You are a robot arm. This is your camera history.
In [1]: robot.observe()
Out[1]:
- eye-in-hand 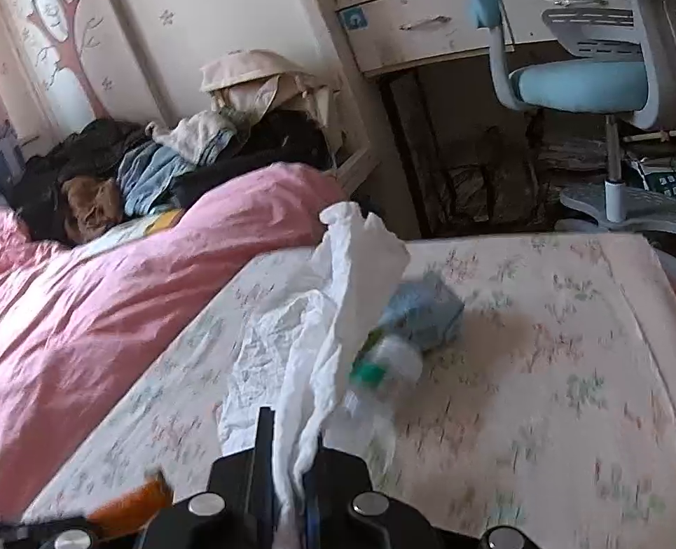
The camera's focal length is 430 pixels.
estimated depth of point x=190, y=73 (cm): 118.5
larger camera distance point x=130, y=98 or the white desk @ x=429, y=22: point x=130, y=98
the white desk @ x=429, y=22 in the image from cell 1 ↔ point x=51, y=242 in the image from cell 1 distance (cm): 120.2
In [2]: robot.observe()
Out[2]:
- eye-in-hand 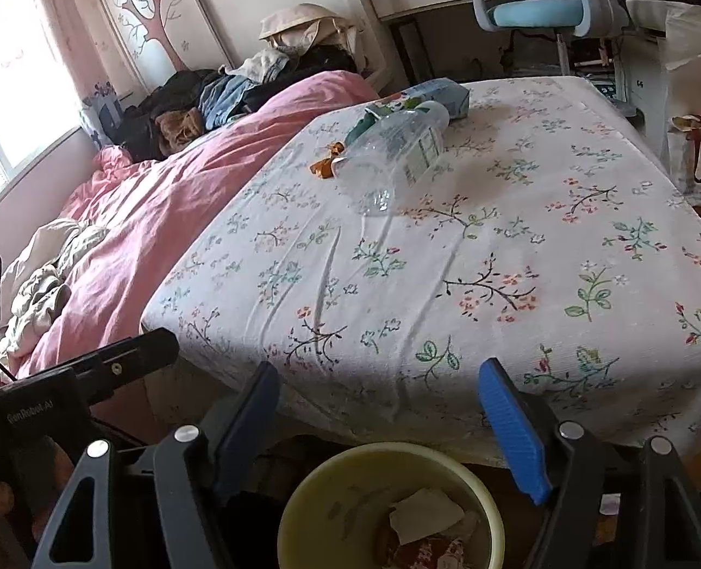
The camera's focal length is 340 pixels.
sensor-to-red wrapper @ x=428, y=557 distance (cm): 34.6
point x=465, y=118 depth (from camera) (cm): 35.7
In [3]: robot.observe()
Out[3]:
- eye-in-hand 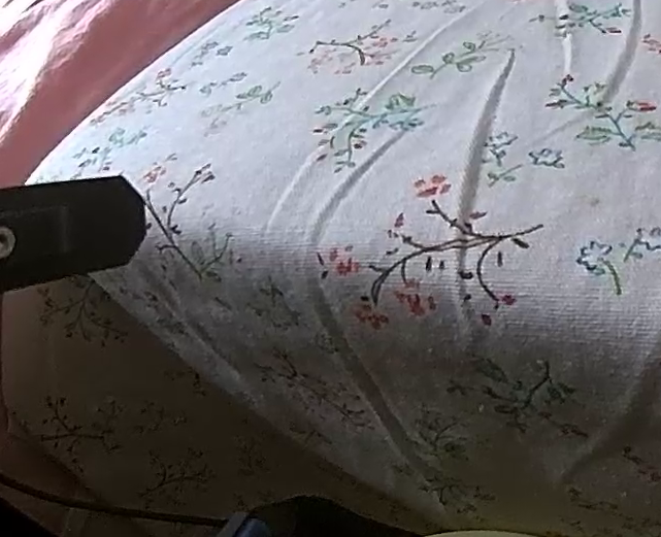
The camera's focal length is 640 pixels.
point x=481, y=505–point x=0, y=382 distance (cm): 26.6
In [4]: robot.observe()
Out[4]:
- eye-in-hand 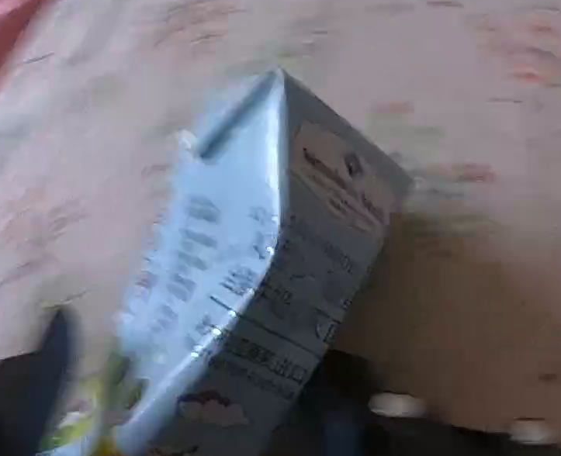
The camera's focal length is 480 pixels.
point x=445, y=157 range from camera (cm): 12.8
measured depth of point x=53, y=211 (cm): 17.5
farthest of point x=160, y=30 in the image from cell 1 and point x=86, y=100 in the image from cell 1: point x=86, y=100 in the image from cell 1
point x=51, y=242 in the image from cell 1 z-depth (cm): 108.0
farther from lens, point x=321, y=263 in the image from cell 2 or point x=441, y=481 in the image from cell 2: point x=441, y=481 in the image from cell 2
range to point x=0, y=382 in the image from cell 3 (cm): 32.2
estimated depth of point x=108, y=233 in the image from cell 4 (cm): 16.1
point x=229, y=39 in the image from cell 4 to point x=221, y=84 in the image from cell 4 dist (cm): 2.2
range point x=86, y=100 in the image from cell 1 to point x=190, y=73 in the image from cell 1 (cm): 50.9
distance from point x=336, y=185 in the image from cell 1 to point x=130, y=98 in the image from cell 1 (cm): 95.8
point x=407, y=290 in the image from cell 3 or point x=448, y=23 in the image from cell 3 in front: point x=407, y=290 in the image from cell 3
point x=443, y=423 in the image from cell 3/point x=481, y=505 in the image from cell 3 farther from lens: point x=481, y=505 in the image from cell 3
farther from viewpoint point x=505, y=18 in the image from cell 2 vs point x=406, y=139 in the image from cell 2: point x=505, y=18 in the image from cell 2
